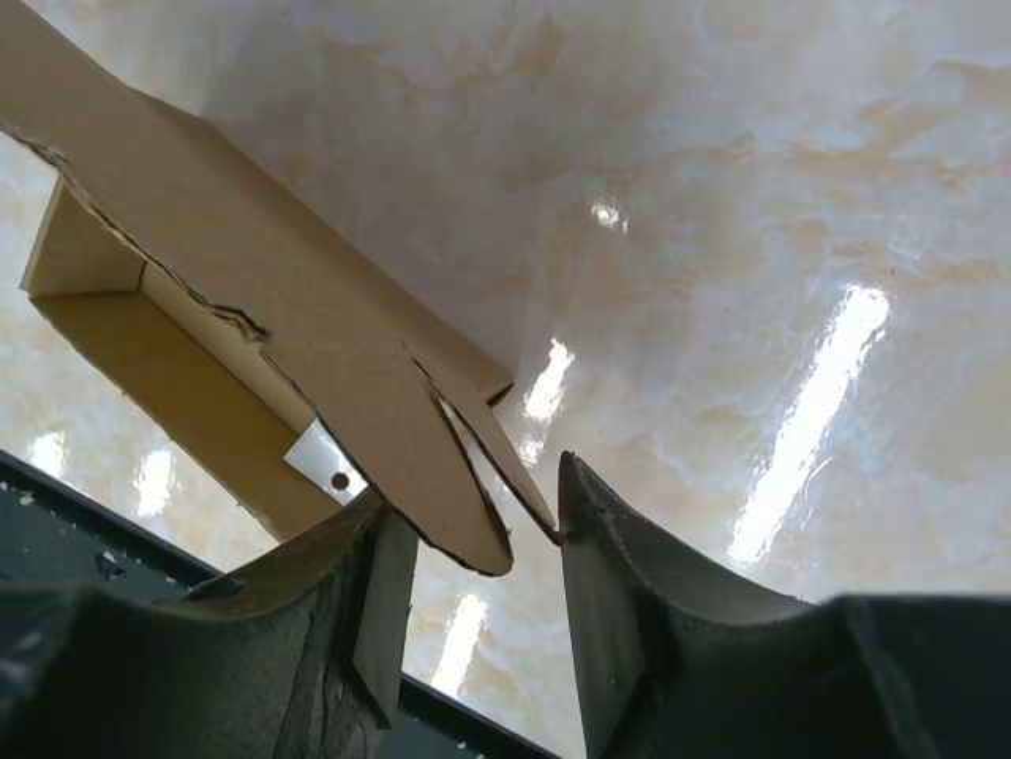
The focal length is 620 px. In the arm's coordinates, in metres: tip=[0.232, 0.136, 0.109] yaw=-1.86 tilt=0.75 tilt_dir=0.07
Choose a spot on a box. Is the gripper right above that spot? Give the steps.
Box: pixel (135, 291)
Going straight down, the gripper lands at: (573, 394)
Error right in the picture ~ -0.210 m
Error up in the picture ~ 0.038 m
Picture right, in the arm's axes = (cos(yaw), sin(yaw)) = (cos(-1.86), sin(-1.86)) = (-0.285, -0.958)
Picture up, in the arm's axes = (-sin(yaw), cos(yaw)) = (0.958, -0.285)
Move = error right * picture right + error up * picture up = -0.210 * (-0.285, -0.958) + 0.038 * (0.958, -0.285) = (0.096, 0.190) m
New position = tip + move = (0.232, 0.136) + (0.096, 0.190) = (0.328, 0.326) m
Length of the move = sqrt(0.096**2 + 0.190**2) = 0.213 m
Lined up (within 0.02 m)? 0.213 >= 0.02, so no
